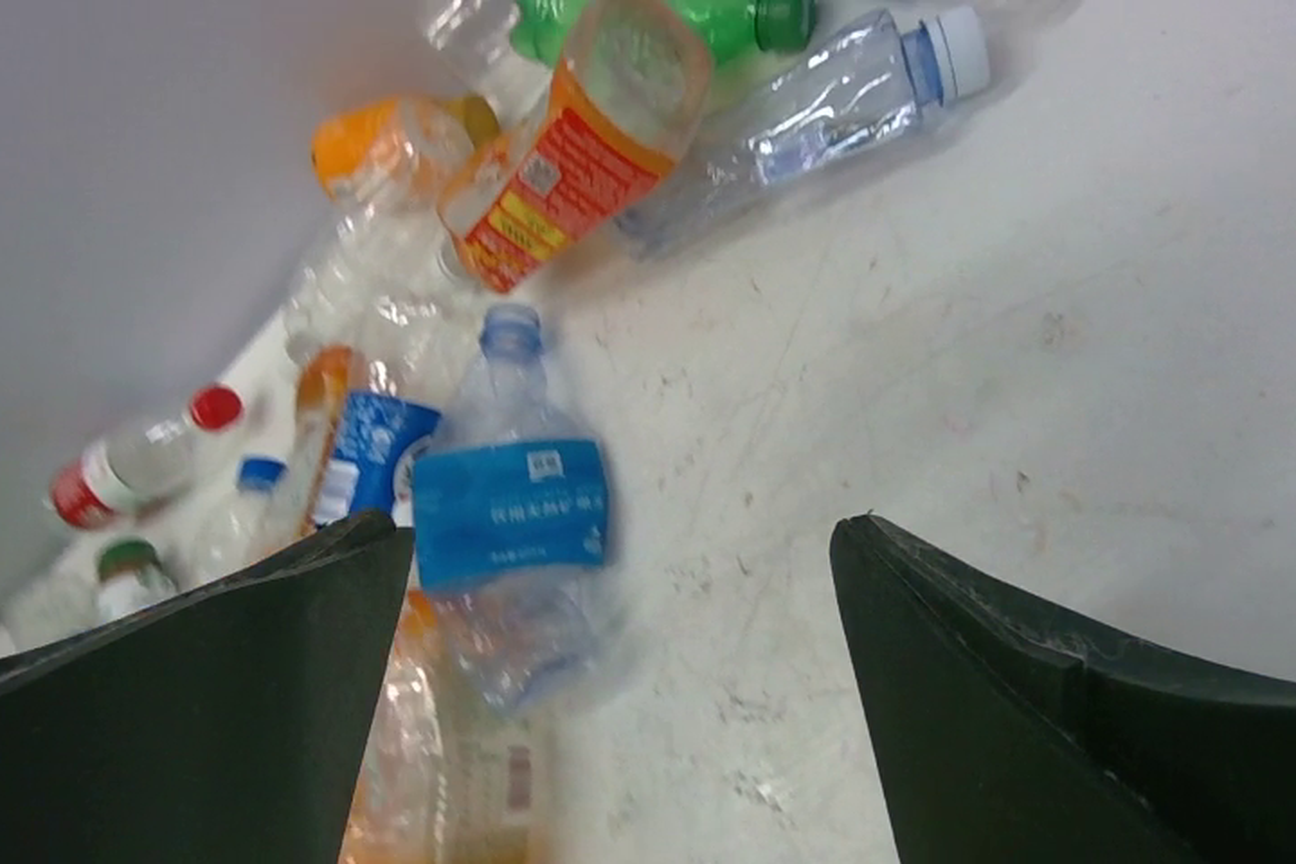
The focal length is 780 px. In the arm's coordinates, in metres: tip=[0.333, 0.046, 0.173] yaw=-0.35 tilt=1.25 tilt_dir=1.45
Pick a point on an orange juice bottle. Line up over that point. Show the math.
Orange juice bottle: at (584, 157)
Going straight down, the gripper lands at: (891, 597)
Gap right in the image ≈ -0.079 m
Gap up in the image ≈ 0.169 m
Image right, in the arm's axes = (cos(yaw), sin(yaw)) = (cos(-0.35), sin(-0.35)) = (0.939, -0.343)
Image up, in the arm's axes = (-sin(yaw), cos(yaw)) = (0.343, 0.939)
Move = gap right * image right + gap up * image up = -0.079 * (0.939, -0.343) + 0.169 * (0.343, 0.939) = (-0.016, 0.186) m
Target = tip + move = (0.333, 0.046) + (-0.016, 0.186) = (0.317, 0.232) m
Length of the move = sqrt((-0.016)^2 + 0.186^2) = 0.187 m
Lined up already (within 0.02 m)? 0.187 >= 0.02, so no
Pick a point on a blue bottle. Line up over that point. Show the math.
Blue bottle: at (508, 485)
Going straight down, the gripper lands at: (891, 597)
Gap right in the image ≈ -0.153 m
Gap up in the image ≈ 0.056 m
Image right, in the arm's axes = (cos(yaw), sin(yaw)) = (cos(-0.35), sin(-0.35)) = (0.939, -0.343)
Image up, in the arm's axes = (-sin(yaw), cos(yaw)) = (0.343, 0.939)
Move = gap right * image right + gap up * image up = -0.153 * (0.939, -0.343) + 0.056 * (0.343, 0.939) = (-0.124, 0.105) m
Target = tip + move = (0.333, 0.046) + (-0.124, 0.105) = (0.209, 0.151) m
Length of the move = sqrt((-0.124)^2 + 0.105^2) = 0.162 m
Lined up already (within 0.02 m)? 0.162 >= 0.02, so no
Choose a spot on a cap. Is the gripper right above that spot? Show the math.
Cap: at (965, 40)
Going straight down, the gripper lands at: (891, 597)
Gap right in the image ≈ 0.057 m
Gap up in the image ≈ 0.202 m
Image right, in the arm's axes = (cos(yaw), sin(yaw)) = (cos(-0.35), sin(-0.35)) = (0.939, -0.343)
Image up, in the arm's axes = (-sin(yaw), cos(yaw)) = (0.343, 0.939)
Move = gap right * image right + gap up * image up = 0.057 * (0.939, -0.343) + 0.202 * (0.343, 0.939) = (0.123, 0.170) m
Target = tip + move = (0.333, 0.046) + (0.123, 0.170) = (0.456, 0.216) m
Length of the move = sqrt(0.123^2 + 0.170^2) = 0.210 m
Lined up (within 0.02 m)? 0.210 >= 0.02, so no
